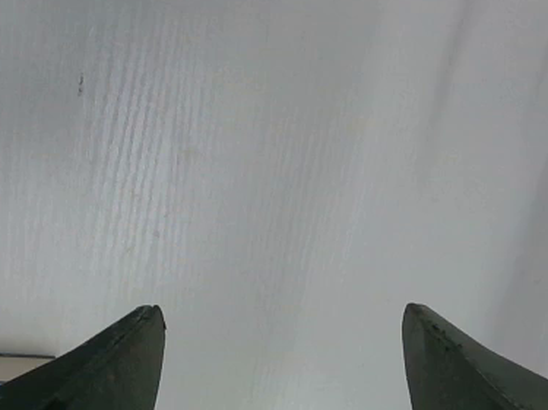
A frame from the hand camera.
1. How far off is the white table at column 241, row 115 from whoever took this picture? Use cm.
24.3
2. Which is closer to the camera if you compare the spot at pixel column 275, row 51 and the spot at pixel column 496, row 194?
spot at pixel column 275, row 51
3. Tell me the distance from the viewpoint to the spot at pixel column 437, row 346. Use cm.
11.2
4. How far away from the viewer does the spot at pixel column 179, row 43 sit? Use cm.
21.8
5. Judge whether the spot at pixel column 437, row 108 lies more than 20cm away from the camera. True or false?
True.
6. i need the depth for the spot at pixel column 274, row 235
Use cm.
27.4
